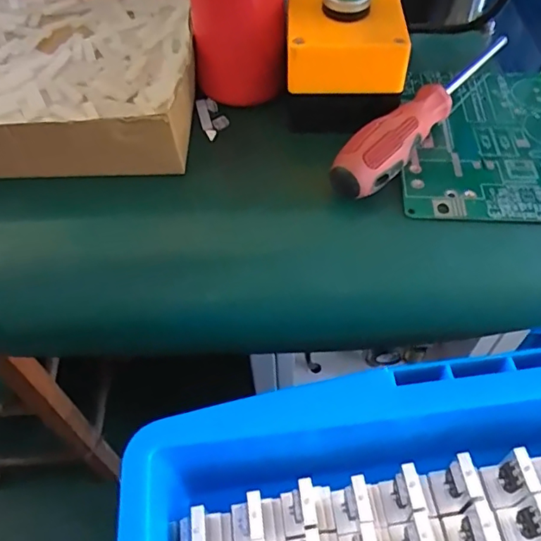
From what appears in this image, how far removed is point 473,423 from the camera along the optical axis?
331 millimetres

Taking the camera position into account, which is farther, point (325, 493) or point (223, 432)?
point (325, 493)

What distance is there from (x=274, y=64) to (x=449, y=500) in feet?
1.055

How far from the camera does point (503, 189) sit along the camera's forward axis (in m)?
0.311

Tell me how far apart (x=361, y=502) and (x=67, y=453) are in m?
0.850

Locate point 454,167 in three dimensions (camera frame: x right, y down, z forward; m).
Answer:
(0.115, -0.064, 0.322)

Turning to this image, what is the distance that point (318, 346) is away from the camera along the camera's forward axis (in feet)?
1.144

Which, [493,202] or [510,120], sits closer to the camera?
[493,202]

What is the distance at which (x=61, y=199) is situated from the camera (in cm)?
32.8

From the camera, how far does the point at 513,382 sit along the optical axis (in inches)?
12.18

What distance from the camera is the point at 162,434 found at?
11.72 inches

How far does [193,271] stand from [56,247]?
3.31 inches

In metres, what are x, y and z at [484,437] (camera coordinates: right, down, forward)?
(0.146, 0.113, 0.356)

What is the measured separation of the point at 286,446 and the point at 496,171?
0.695ft

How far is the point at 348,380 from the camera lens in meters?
0.313

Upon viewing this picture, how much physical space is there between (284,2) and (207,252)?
0.560 feet

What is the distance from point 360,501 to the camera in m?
0.312

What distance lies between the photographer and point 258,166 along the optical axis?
0.352 m

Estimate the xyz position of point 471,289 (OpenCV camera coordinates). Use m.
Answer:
(0.120, 0.011, 0.311)

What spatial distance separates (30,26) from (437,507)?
1.551ft

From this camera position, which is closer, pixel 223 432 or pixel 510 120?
pixel 223 432
